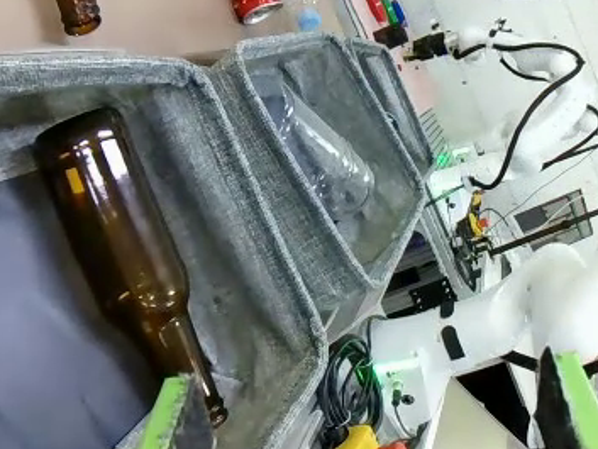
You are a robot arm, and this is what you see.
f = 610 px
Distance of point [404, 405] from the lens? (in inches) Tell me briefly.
In camera coordinates, point [404, 405] has a depth of 38.0 inches.

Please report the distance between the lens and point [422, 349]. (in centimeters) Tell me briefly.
The distance from the camera to point [422, 349] is 93.2 centimeters.

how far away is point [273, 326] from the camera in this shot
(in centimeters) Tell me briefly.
The depth of point [273, 326] is 41.3 centimeters.

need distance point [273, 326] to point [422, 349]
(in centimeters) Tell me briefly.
From point [273, 326] to point [422, 349] it is 57.4 centimeters.

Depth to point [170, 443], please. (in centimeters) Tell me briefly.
The range from the camera to point [170, 443] is 11.1 centimeters.

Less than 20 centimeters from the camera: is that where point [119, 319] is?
No

